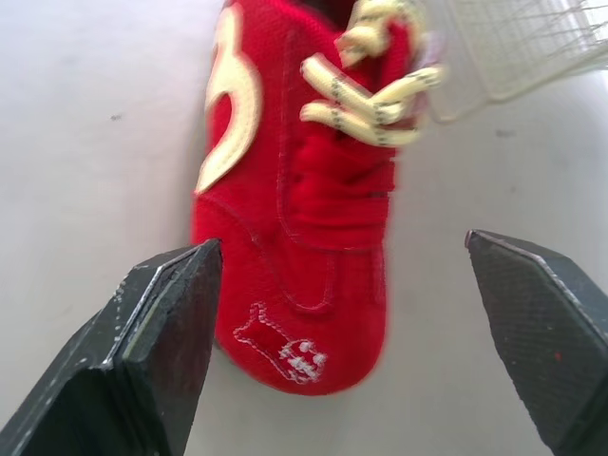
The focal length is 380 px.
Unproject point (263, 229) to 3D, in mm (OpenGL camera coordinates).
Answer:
(-15, -3, -129)

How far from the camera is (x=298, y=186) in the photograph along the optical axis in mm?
128

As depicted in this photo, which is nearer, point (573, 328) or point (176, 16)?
point (573, 328)

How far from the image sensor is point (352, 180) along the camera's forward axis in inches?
5.04

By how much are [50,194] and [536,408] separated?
0.145 metres

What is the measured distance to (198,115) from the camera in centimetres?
14.9

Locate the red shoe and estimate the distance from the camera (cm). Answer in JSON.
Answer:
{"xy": [304, 218], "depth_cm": 12.7}

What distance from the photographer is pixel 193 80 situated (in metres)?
0.151

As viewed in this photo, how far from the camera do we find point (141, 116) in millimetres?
140

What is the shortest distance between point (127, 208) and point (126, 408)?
87 millimetres

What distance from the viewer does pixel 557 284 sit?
0.219 feet

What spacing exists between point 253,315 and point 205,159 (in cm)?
6.2

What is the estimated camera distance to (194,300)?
76 millimetres

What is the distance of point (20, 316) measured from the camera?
110 mm

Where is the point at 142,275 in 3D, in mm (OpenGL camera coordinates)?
(-31, -10, -71)

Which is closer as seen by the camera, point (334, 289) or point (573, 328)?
point (573, 328)

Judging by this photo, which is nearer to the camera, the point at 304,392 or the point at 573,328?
the point at 573,328

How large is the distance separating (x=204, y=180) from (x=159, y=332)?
84mm
